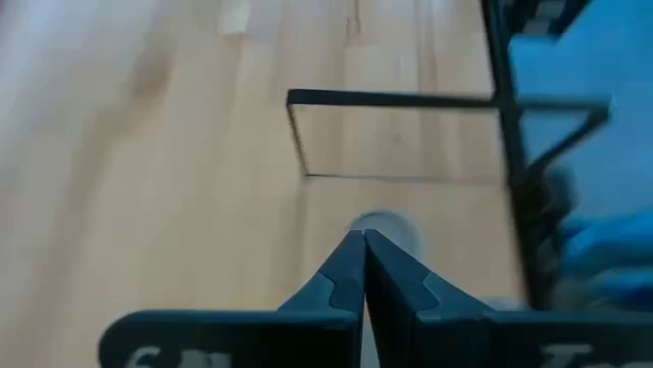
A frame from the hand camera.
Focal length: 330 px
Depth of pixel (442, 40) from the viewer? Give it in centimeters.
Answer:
About 45.1 centimeters.
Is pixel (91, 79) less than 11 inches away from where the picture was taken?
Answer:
Nope.
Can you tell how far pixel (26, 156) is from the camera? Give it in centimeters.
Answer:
About 40.4 centimeters.
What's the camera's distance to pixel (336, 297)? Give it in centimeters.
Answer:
About 6.2 centimeters.
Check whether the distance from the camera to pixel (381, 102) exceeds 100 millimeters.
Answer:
Yep.
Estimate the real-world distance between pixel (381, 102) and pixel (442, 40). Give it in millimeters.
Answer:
About 311 millimeters.
